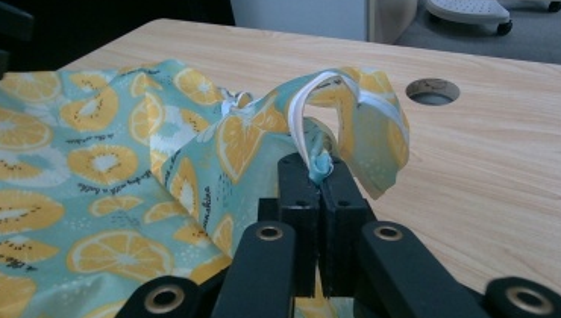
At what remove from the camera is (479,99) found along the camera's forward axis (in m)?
0.300

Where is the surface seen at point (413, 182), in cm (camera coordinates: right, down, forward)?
(9.8, 1.7, 24.4)

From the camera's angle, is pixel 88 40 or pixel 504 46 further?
pixel 504 46

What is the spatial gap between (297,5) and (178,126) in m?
1.377

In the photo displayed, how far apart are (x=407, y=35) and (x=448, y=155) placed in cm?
158.9

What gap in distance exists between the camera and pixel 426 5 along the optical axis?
5.509ft

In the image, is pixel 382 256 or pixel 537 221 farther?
pixel 537 221

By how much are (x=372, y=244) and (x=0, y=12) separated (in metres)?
0.366

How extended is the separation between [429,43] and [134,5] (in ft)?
4.250

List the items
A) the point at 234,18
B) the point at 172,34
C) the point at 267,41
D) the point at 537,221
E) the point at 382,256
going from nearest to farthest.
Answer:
the point at 382,256 < the point at 537,221 < the point at 267,41 < the point at 172,34 < the point at 234,18

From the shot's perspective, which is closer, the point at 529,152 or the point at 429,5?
the point at 529,152

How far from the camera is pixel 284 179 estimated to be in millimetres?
95

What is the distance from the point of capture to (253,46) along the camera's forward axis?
47.0cm

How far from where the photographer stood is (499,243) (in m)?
0.199

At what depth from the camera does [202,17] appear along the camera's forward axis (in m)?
1.524

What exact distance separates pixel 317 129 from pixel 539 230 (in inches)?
7.03

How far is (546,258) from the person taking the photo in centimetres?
18.8

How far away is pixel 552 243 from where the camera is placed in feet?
0.634

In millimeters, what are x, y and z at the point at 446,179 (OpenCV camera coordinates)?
(122, 15, 241)

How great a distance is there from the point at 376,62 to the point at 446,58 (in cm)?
7.4

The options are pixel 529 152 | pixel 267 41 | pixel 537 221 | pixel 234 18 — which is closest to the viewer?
pixel 537 221

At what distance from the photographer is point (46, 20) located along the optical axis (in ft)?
3.429

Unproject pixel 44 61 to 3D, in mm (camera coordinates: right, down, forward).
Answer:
(-774, -321, 1070)
